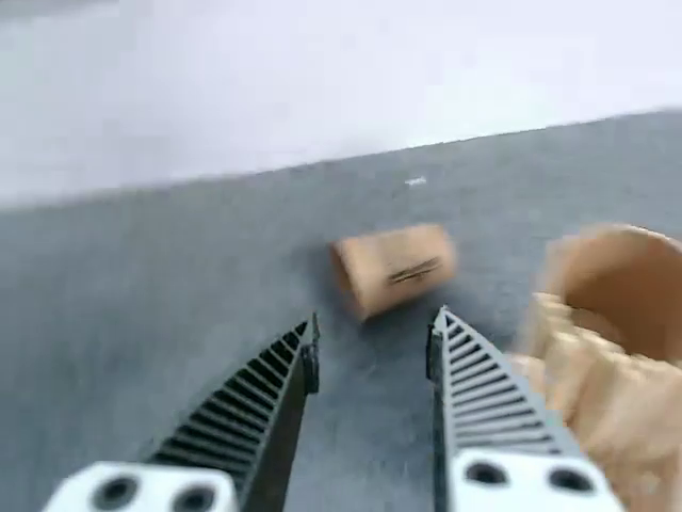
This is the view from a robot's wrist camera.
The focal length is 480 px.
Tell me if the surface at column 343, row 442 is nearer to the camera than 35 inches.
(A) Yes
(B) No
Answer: A
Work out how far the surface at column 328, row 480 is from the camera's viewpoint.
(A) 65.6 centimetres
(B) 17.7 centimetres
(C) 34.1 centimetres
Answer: C
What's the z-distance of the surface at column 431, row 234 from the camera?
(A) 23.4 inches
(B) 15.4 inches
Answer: B
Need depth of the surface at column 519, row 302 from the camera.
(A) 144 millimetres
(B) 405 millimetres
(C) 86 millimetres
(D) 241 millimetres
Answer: B
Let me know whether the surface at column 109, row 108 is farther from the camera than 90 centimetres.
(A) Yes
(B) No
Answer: B
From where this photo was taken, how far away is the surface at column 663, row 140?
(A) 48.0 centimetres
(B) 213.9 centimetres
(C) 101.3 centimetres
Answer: A
